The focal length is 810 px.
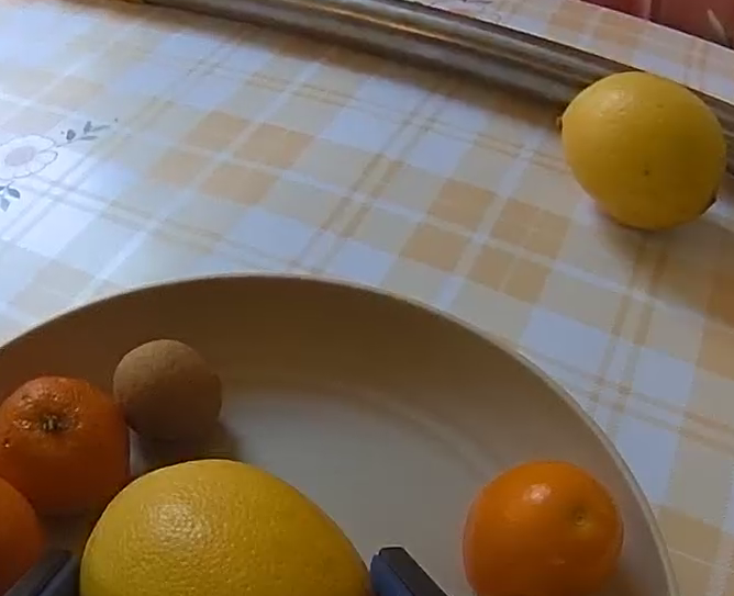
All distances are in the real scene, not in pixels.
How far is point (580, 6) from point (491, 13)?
69 millimetres

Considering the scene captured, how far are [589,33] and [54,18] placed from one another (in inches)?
11.65

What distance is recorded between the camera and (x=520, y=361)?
0.709 ft

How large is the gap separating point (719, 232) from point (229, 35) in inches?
9.83

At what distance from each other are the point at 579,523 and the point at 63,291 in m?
0.190

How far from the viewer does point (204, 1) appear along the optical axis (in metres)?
0.406

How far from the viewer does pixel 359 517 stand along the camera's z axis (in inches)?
8.20

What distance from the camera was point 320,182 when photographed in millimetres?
315

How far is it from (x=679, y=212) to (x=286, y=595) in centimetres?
22.4

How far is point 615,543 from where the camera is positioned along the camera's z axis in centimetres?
17.3

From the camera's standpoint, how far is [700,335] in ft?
0.880

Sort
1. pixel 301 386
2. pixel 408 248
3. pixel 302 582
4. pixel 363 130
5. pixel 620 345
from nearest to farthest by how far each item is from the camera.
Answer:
1. pixel 302 582
2. pixel 301 386
3. pixel 620 345
4. pixel 408 248
5. pixel 363 130

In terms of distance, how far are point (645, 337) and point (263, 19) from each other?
247mm

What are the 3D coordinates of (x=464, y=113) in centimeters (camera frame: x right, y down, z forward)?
(4.4, -8.0, 35.2)

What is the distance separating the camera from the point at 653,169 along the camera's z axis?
0.274 metres

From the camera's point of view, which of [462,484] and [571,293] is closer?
[462,484]

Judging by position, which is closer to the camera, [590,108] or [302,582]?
[302,582]

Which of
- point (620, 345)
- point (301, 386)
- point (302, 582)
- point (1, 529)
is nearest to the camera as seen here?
point (302, 582)

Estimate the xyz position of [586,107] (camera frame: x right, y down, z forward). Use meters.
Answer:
(0.081, -0.070, 0.289)

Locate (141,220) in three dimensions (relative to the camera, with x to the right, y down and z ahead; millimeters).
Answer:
(-83, -30, 298)

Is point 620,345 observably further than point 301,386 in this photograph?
Yes

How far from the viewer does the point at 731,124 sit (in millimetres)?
319

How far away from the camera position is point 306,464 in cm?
21.9
